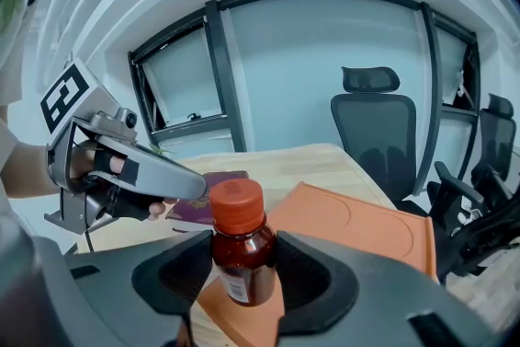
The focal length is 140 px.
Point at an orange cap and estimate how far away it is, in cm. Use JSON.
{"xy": [235, 200], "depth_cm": 7.1}
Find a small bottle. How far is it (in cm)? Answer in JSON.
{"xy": [243, 240], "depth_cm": 7.6}
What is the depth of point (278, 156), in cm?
60.8
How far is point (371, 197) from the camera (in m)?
0.275
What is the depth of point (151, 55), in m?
0.900
